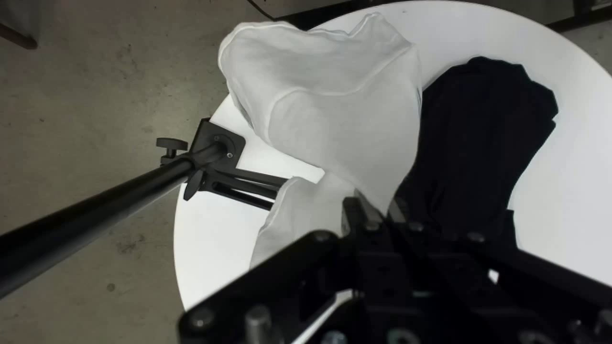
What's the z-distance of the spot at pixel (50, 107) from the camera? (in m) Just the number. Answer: 1.4
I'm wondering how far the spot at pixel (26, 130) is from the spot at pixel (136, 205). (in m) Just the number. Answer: 1.5
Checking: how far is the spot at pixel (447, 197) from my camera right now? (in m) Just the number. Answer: 0.6
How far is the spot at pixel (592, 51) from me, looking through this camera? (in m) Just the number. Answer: 1.3
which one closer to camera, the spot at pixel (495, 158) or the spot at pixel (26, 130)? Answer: spot at pixel (495, 158)
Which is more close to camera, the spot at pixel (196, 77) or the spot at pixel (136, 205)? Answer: spot at pixel (136, 205)
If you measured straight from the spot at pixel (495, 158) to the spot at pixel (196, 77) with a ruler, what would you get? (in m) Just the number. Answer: 1.1
